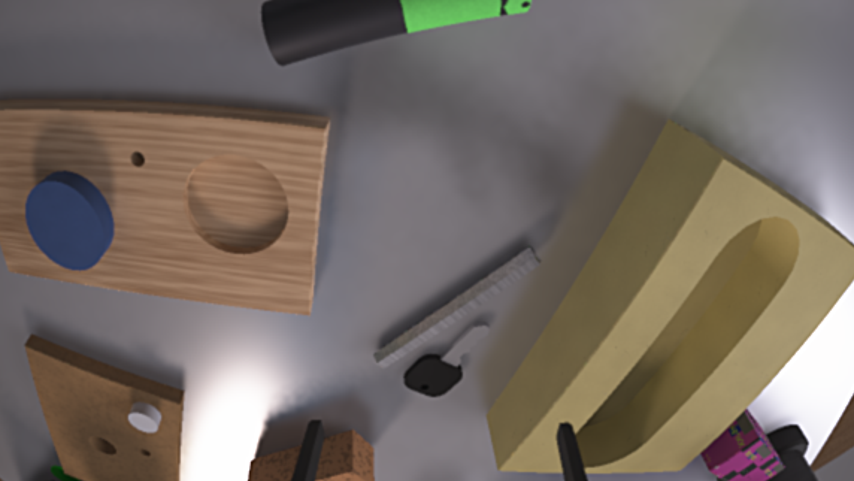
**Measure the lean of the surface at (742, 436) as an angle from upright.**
roughly 1°

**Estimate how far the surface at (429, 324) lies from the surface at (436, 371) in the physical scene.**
roughly 3 centimeters

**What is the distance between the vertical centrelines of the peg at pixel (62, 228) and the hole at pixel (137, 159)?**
roughly 4 centimeters

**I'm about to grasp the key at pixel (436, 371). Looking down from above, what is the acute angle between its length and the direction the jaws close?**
roughly 53°

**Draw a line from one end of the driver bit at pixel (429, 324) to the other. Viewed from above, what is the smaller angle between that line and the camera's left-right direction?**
roughly 40°

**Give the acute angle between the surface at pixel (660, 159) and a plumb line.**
roughly 0°

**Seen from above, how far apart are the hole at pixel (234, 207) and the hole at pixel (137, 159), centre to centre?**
roughly 3 centimeters

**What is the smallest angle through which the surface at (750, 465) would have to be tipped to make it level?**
roughly 0°

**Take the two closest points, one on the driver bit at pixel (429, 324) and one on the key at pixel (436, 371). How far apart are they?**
roughly 1 centimeter

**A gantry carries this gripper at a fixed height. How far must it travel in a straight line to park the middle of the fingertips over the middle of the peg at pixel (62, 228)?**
roughly 13 centimeters

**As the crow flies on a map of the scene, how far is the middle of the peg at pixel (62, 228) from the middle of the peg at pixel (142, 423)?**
roughly 11 centimeters

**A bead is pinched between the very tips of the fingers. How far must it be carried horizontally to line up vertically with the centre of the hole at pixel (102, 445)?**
roughly 21 centimeters

